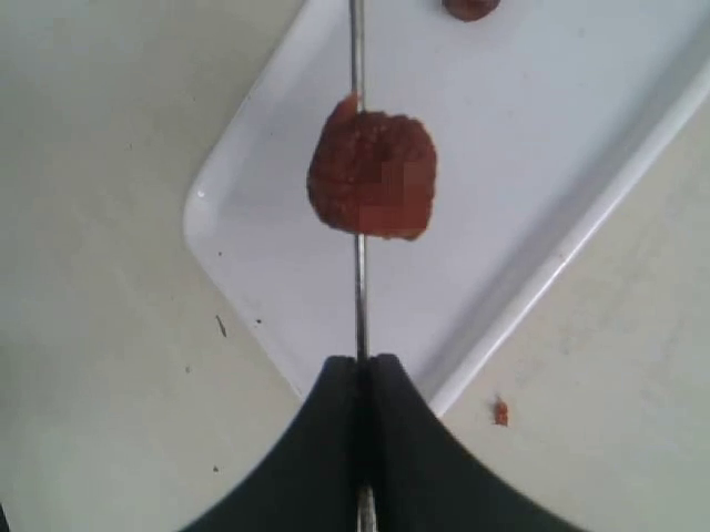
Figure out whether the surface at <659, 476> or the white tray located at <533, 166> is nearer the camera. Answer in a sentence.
Between the white tray located at <533, 166> and the surface at <659, 476>, the one more in the foreground is the surface at <659, 476>.
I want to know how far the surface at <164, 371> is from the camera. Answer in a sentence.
The camera is separated from the surface at <164, 371> by 30.6 cm.
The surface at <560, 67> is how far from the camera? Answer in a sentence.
The surface at <560, 67> appears at a camera distance of 21.3 cm.
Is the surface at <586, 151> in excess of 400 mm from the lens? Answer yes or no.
No.
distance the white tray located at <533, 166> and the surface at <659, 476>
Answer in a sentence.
From the white tray located at <533, 166> to the surface at <659, 476> it is 11.2 cm.
